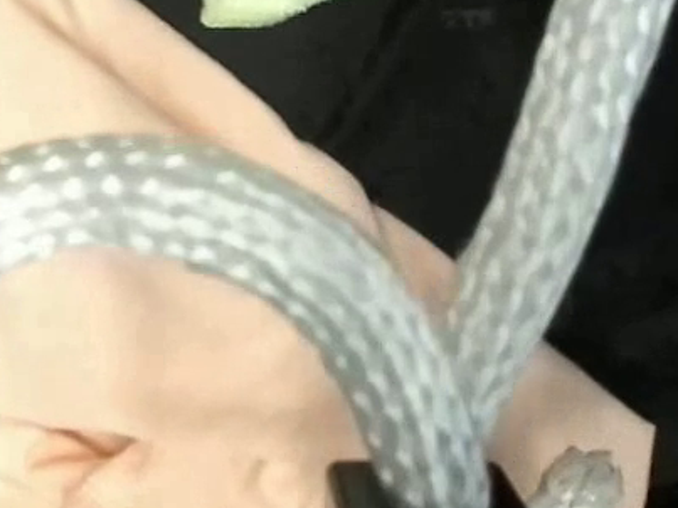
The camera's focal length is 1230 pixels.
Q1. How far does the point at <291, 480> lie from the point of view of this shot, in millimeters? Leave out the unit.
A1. 326

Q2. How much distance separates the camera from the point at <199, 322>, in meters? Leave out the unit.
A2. 0.325

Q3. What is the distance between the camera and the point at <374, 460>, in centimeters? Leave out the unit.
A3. 15.5

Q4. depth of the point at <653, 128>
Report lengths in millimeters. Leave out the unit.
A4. 342

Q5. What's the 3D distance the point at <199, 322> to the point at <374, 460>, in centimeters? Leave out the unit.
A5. 17.5

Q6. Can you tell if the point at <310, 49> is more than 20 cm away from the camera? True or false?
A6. True

